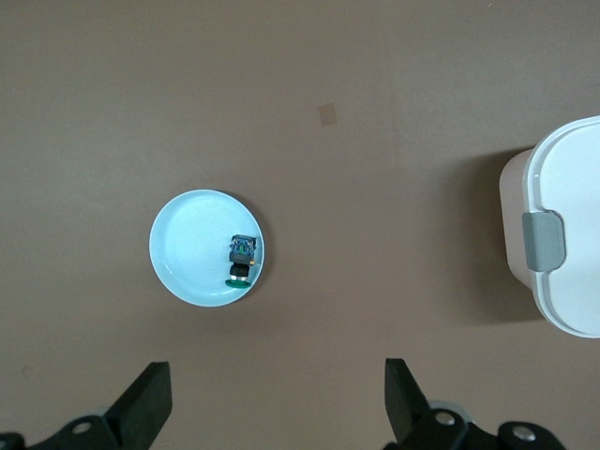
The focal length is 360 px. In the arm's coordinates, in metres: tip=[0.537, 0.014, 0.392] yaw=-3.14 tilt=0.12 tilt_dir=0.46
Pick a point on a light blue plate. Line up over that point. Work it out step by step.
Light blue plate: pixel (194, 227)
Going straight down, the gripper lands at: (325, 232)
Error right in the image: about -0.208 m
Error up in the image: about 0.009 m
Image right, in the arm's axes = (cos(yaw), sin(yaw)) = (cos(-3.14), sin(-3.14)) = (-1.000, -0.002)
Image up, in the arm's axes = (-sin(yaw), cos(yaw)) = (0.002, -1.000)
Move = error right * image right + error up * image up = -0.208 * (-1.000, -0.002) + 0.009 * (0.002, -1.000) = (0.208, -0.009) m
Target = tip + move = (0.537, 0.014) + (0.208, -0.009) = (0.745, 0.005) m
Length of the move = sqrt(0.208^2 + (-0.009)^2) = 0.208 m
Lined up before the move (within 0.02 m)? 0.208 >= 0.02, so no
